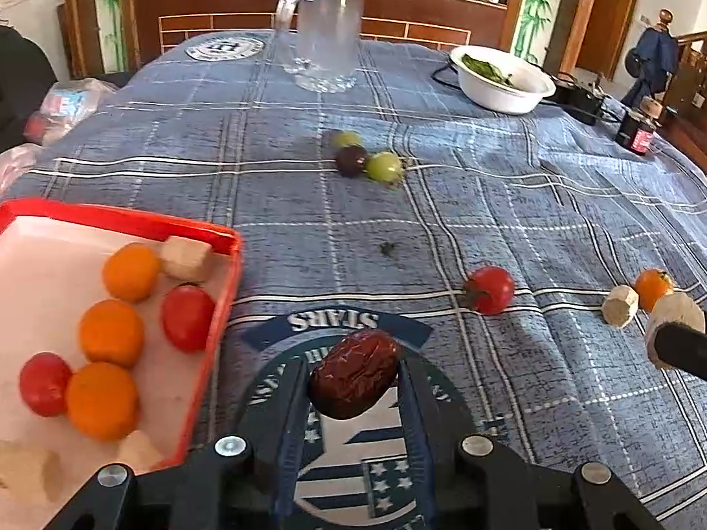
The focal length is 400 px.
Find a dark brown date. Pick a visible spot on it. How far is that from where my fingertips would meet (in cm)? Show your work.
Where the fingertips would meet: pixel (351, 370), depth ~ 13.1 cm
Dark brown date: pixel (356, 373), depth ~ 11.0 cm
Forward = object depth - fingertip depth = 11.0 - 13.1 = -2.1 cm
Right of the fingertips ~ 0.1 cm
Down from the fingertips ~ -0.5 cm
Total distance = sqrt(forward**2 + right**2 + down**2) = sqrt((-2.1)**2 + 0.1**2 + (-0.5)**2) = 2.2 cm
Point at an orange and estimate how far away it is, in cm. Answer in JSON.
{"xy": [100, 393], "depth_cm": 13.7}
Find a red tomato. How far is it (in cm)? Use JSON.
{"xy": [186, 308], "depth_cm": 18.0}
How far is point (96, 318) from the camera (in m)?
0.16
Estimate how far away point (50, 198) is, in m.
0.26
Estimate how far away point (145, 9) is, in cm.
94.4
